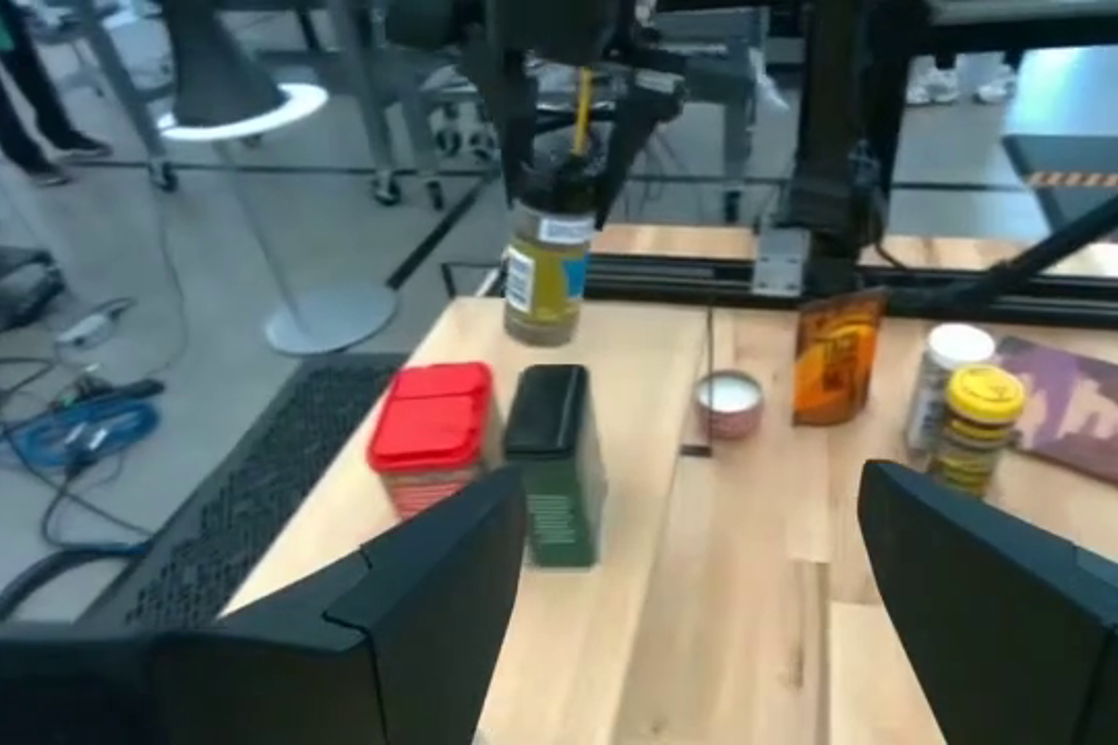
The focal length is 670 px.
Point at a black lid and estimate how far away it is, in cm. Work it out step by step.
Location: (547, 412)
Edges: (512, 408), (584, 414)
Apparent size = sqrt((584 - 512)**2 + (414 - 408)**2) = 72 px
True size ~ 3.1 cm
Depth = focal length * true size / apparent size = 670 * 3.1 / 72 = 28.8 cm
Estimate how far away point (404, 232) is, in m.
2.558
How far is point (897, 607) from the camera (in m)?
0.094
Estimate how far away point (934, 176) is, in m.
2.586
